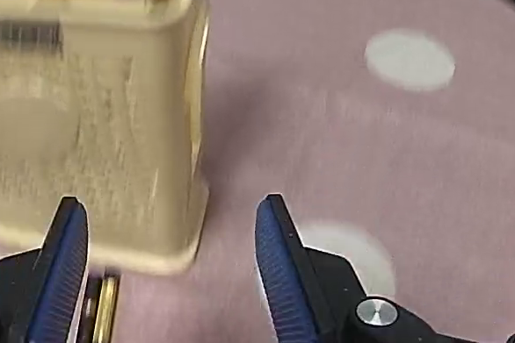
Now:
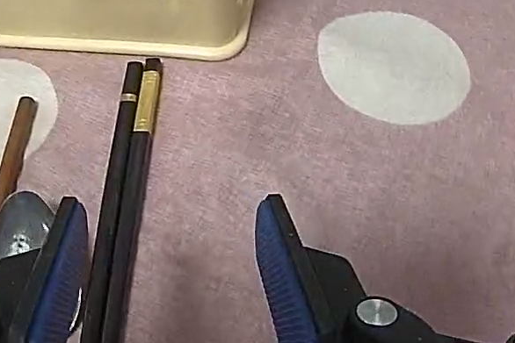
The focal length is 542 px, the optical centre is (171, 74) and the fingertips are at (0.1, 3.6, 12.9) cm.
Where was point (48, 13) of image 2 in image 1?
[16, 212]
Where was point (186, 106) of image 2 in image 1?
[139, 318]
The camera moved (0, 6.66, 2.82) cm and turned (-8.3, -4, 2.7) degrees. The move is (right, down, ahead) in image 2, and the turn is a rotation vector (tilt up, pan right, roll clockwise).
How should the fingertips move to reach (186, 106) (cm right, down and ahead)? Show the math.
In image 1: (139, 318)
Lens distortion: too large to triangulate
Depth by eye ≈ 22.6 cm
Right of the camera = (x − centre x) × depth ÷ focal length = (186 − 171) × 22.6 ÷ 542 = 0.6 cm
Down from the camera = (y − centre y) × depth ÷ focal length = (106 − 74) × 22.6 ÷ 542 = 1.3 cm
From the fingertips = (right, down, depth) − fingertips = (0.6, 1.3, 22.6) − (0.1, 3.6, 12.9) = (0.5, -2.3, 9.7) cm
Between the fingers? no
